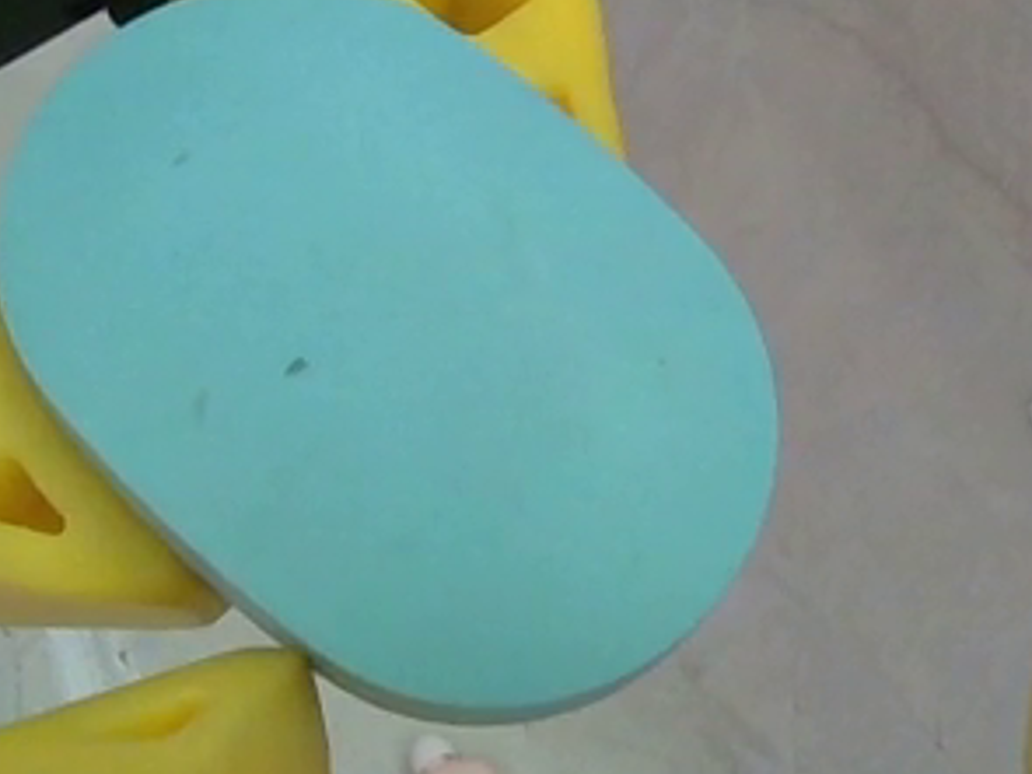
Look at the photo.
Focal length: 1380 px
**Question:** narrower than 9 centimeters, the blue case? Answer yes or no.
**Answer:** yes

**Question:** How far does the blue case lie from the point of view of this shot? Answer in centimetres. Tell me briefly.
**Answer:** The distance from the camera to the blue case is 9.1 centimeters.

